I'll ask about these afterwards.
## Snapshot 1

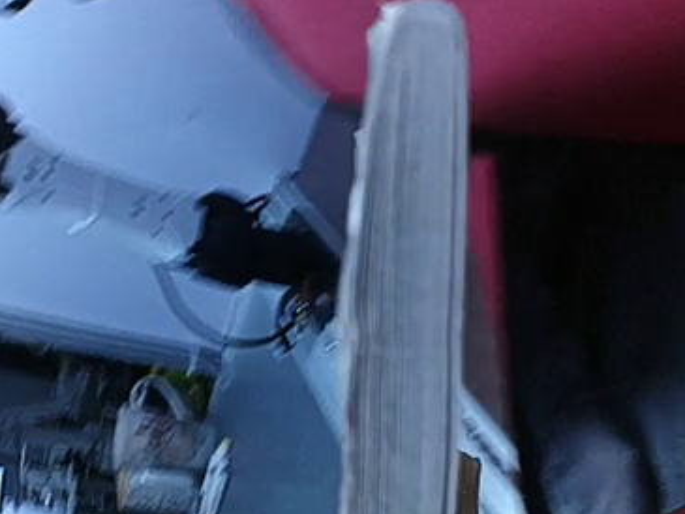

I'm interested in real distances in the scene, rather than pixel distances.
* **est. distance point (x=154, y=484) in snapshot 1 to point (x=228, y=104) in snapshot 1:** 53 centimeters
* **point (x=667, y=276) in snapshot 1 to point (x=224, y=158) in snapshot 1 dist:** 67 centimeters
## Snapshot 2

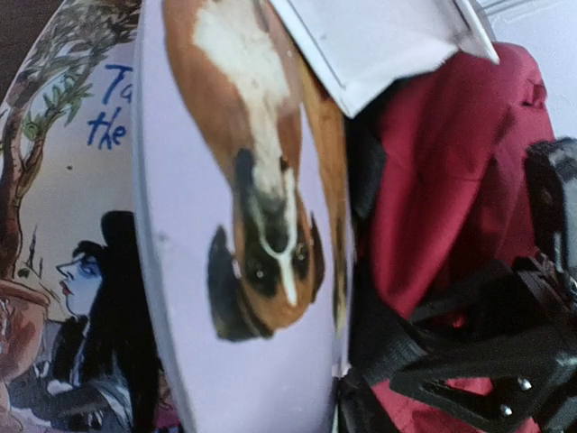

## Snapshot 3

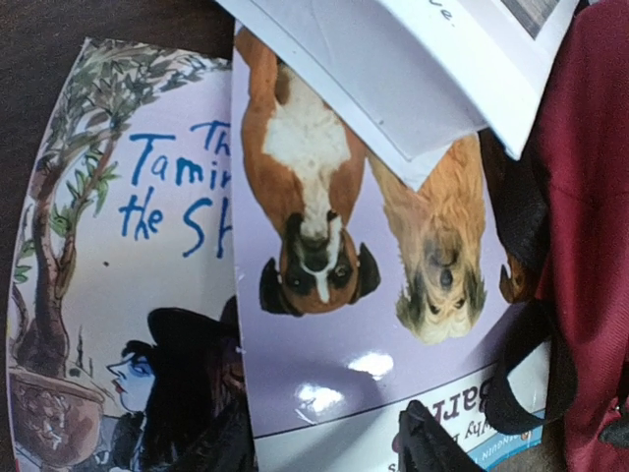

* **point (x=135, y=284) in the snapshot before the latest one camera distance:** 9 centimeters
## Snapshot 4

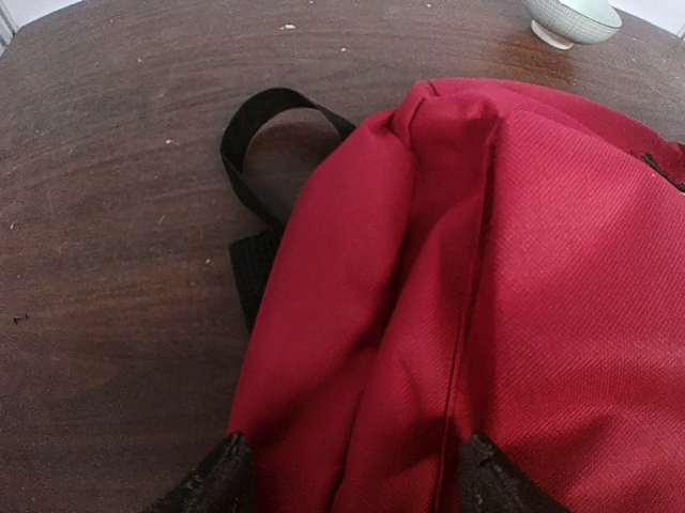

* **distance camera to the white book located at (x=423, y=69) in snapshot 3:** 7 centimeters
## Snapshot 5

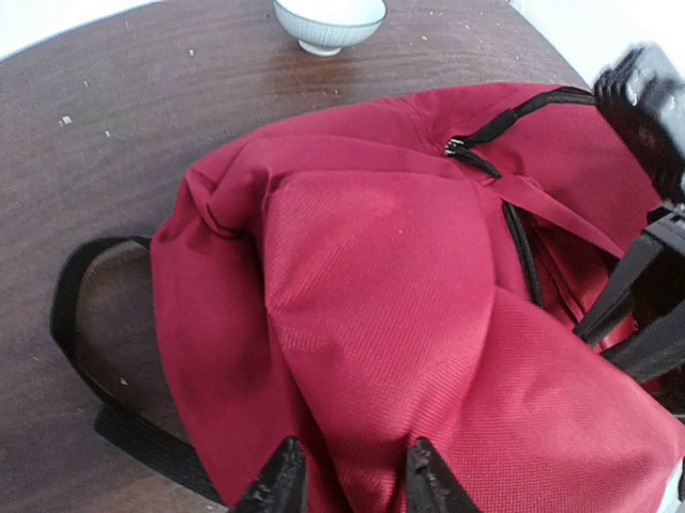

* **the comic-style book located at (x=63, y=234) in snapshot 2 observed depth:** 8 centimeters
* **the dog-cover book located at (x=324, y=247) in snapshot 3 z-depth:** 10 centimeters
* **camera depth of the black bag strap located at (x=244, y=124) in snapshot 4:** 20 centimeters
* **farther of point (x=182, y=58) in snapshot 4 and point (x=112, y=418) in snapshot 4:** Point (x=182, y=58) in snapshot 4
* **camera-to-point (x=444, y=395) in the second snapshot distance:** 8 centimeters
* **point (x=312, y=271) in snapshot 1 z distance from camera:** 66 centimeters
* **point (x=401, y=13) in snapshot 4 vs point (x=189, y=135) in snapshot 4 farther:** Point (x=401, y=13) in snapshot 4
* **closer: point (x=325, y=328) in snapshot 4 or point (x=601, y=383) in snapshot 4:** Point (x=601, y=383) in snapshot 4
